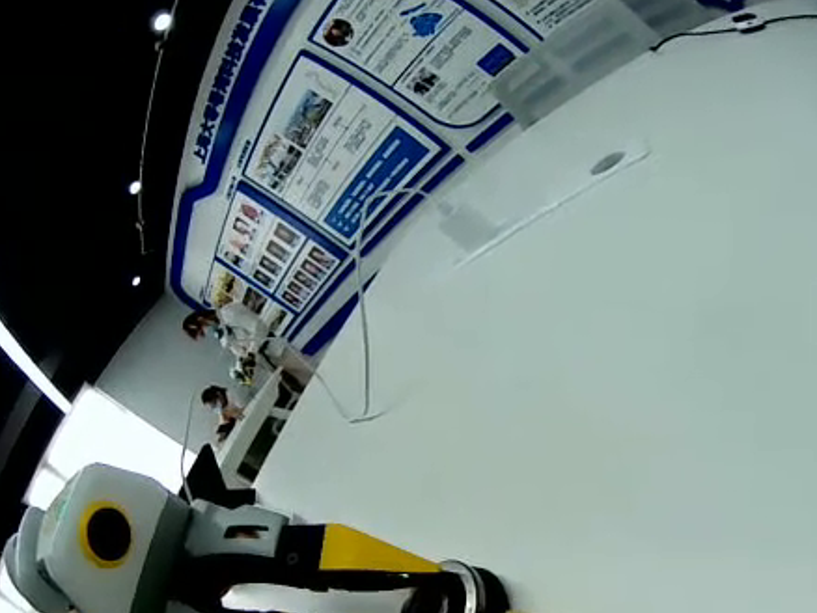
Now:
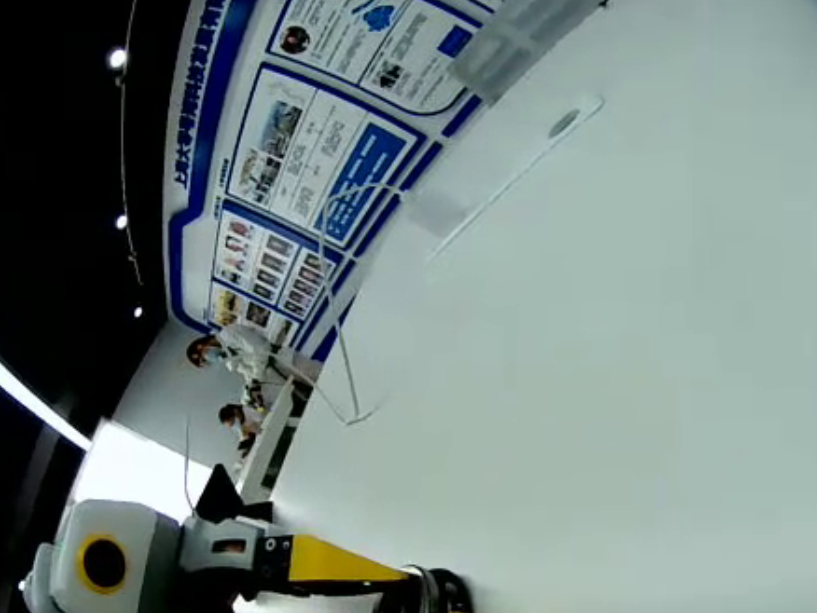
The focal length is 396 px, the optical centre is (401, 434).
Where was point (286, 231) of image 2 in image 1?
[295, 222]
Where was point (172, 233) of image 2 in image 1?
[182, 207]
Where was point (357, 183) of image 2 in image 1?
[373, 184]
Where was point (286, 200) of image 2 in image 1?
[301, 190]
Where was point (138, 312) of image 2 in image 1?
[136, 281]
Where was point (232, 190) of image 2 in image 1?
[249, 173]
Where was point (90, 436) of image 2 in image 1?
[71, 400]
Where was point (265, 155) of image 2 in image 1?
[288, 142]
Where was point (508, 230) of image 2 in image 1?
[545, 255]
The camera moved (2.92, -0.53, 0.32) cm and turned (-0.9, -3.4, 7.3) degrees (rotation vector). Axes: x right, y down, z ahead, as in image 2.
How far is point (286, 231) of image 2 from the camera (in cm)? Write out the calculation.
In image 1: (295, 222)
Lens distortion: too large to triangulate
Estimated depth ≈ 246.0 cm
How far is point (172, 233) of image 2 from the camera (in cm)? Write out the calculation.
In image 1: (182, 207)
Lens distortion: too large to triangulate
Estimated depth ≈ 261.7 cm
